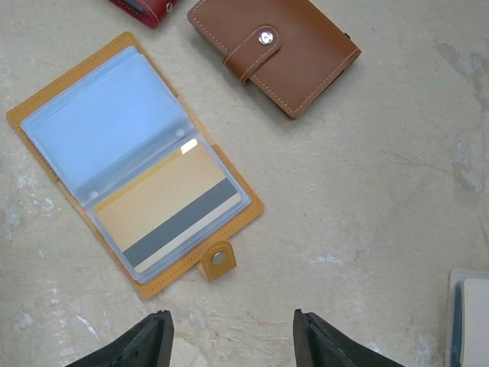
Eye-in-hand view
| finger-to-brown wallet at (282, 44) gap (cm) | 21 |
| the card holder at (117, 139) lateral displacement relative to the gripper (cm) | 8 to the left |
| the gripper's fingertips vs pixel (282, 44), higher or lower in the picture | lower |
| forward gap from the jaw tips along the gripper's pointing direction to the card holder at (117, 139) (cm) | 16 |
